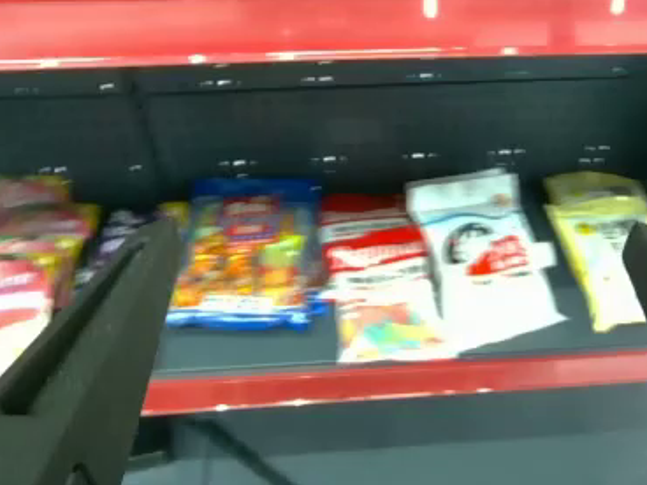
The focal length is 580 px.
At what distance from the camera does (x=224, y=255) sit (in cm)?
69.7

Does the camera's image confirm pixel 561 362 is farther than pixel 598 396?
No

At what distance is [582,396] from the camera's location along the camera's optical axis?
100.5cm

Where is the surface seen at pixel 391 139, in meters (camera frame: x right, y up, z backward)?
(0.089, 0.134, -0.765)

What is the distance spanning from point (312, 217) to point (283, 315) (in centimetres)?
15.8

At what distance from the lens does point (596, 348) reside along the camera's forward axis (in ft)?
2.076

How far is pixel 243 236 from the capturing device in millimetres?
715

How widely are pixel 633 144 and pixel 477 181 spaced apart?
25.1 centimetres

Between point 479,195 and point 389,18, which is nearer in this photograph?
point 389,18

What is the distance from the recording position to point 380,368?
625 millimetres

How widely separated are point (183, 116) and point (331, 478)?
1.978 feet

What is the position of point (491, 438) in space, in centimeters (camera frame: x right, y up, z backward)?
(28.7, -33.8, -96.2)

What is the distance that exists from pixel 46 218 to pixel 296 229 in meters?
0.330

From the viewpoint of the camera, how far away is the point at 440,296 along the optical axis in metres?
0.668

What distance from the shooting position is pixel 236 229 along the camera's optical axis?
72.3 cm

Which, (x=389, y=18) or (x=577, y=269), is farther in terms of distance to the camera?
(x=577, y=269)

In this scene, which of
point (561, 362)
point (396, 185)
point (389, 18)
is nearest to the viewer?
point (389, 18)

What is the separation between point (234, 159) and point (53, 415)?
0.715 metres

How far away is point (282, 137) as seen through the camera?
75.6 cm

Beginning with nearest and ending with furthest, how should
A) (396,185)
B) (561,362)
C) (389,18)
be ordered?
(389,18) < (561,362) < (396,185)

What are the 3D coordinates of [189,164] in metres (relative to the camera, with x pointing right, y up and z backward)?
(-0.177, 0.101, -0.779)

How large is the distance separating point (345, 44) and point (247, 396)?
1.371ft

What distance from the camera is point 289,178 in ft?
2.626
